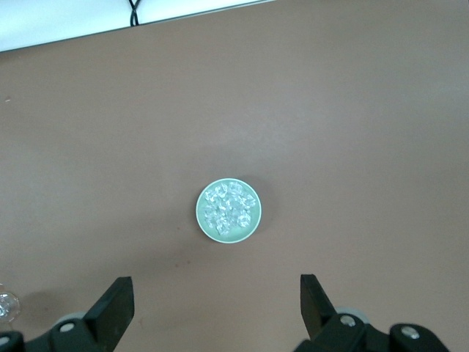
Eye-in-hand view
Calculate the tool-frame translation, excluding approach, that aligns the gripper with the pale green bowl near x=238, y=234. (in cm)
Move the gripper 2 centimeters to the right and 11 centimeters down.
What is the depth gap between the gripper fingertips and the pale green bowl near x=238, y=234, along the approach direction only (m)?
It's 0.43 meters.
